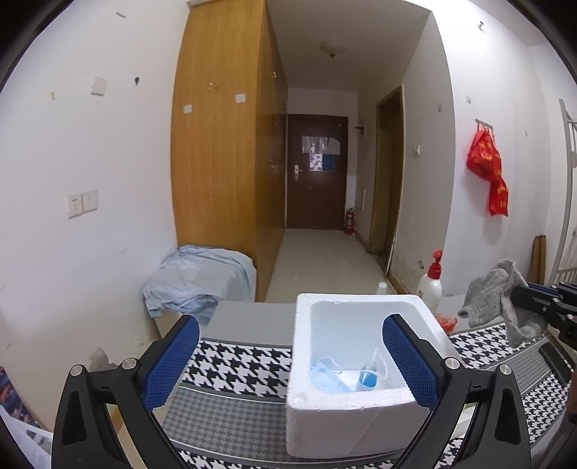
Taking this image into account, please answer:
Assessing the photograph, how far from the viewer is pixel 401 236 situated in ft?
6.351

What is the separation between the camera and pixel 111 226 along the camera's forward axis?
2.575ft

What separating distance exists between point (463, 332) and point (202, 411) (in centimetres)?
57.9

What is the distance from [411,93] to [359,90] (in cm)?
197.9

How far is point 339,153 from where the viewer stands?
3470 mm

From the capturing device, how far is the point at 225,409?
267 mm

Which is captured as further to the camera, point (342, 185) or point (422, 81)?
point (342, 185)

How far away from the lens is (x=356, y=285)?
6.930ft

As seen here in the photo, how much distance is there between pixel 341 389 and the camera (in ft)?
0.880

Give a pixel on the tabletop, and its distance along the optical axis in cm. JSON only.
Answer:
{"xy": [237, 361], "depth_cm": 36.9}

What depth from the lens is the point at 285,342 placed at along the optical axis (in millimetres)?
423

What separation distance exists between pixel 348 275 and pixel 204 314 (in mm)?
1675

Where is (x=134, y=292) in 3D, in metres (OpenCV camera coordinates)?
(-0.838, 0.221, 0.971)

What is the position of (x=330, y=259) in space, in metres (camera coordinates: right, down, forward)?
(0.495, 0.106, 2.708)

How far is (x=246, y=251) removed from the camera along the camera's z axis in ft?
4.748

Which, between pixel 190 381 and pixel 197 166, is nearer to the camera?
pixel 190 381

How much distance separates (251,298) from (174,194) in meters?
0.877

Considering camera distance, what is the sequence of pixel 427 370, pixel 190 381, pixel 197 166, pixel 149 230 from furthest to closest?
1. pixel 197 166
2. pixel 149 230
3. pixel 190 381
4. pixel 427 370
